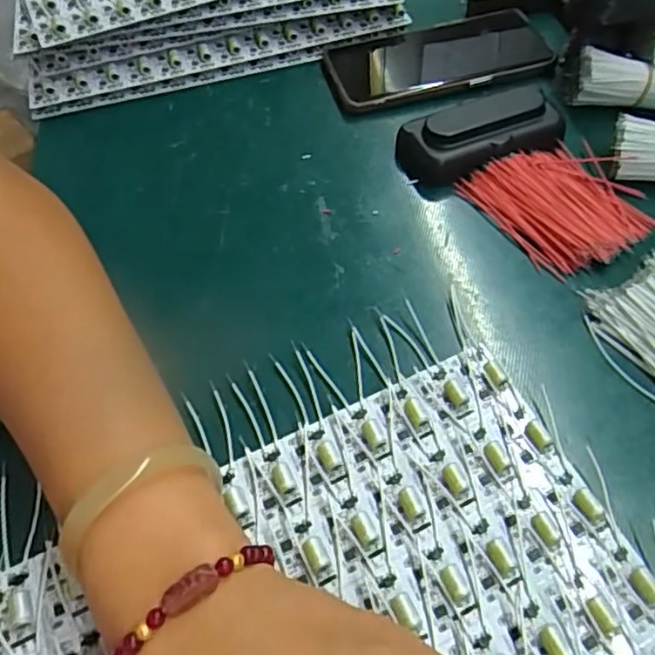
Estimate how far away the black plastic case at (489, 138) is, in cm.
40.1
